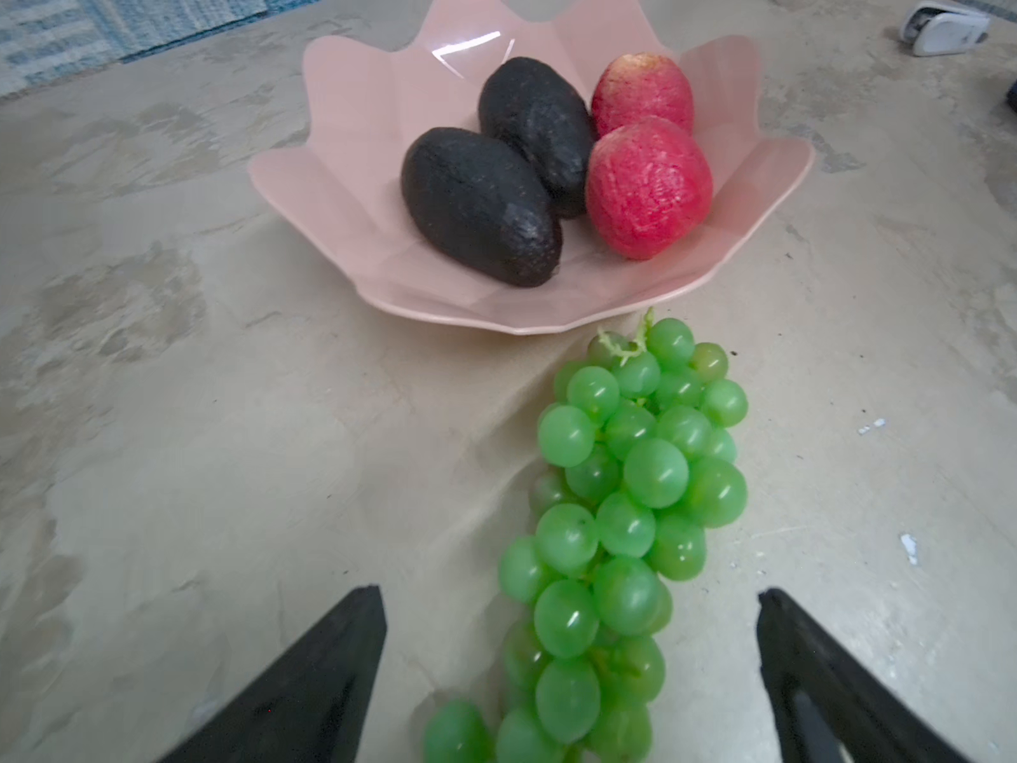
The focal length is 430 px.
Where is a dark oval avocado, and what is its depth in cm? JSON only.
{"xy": [478, 202], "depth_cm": 19.2}
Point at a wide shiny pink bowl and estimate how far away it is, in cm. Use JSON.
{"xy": [381, 96], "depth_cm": 24.6}
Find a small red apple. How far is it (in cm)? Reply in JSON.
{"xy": [648, 170], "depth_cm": 18.1}
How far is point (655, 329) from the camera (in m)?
0.17
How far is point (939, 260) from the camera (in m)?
0.25
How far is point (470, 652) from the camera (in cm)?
15.2
